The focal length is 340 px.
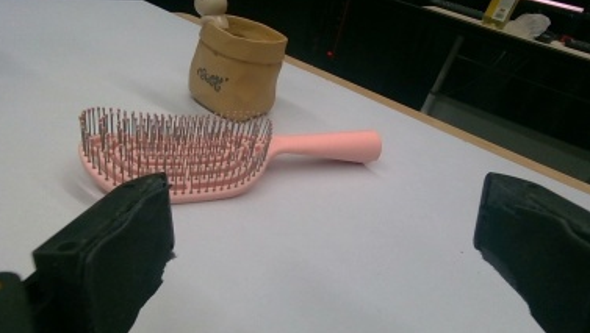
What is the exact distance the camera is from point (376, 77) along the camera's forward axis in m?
1.73

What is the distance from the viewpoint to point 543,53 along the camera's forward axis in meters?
0.92

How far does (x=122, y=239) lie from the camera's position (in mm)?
66

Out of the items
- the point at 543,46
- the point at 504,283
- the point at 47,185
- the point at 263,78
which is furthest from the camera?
the point at 543,46

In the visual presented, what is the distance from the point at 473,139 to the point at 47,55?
20.73 inches

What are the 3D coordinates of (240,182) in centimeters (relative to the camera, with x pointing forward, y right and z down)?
(22.8, -3.7, 1.0)

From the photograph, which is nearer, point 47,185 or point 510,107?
point 47,185

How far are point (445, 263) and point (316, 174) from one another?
11.2 cm

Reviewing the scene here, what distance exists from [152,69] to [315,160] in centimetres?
21.7

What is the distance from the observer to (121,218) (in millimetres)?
67

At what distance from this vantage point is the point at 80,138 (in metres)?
0.24

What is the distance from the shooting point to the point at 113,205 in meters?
0.07

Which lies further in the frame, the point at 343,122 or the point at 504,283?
the point at 343,122

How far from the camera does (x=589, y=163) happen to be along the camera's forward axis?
1405 millimetres

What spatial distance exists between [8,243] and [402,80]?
5.576ft

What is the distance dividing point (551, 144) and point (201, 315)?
5.713 ft

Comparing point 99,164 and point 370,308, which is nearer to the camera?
point 370,308

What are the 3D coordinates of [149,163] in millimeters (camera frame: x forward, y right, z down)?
(211, -90, -2)

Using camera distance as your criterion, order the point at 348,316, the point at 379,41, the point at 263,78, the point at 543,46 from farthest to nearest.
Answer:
the point at 379,41, the point at 543,46, the point at 263,78, the point at 348,316

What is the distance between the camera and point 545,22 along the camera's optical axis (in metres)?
1.05

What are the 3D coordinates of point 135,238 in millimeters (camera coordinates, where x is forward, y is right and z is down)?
(70, -33, 15)

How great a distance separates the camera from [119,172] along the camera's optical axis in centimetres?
20.3

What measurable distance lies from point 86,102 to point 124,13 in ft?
1.05
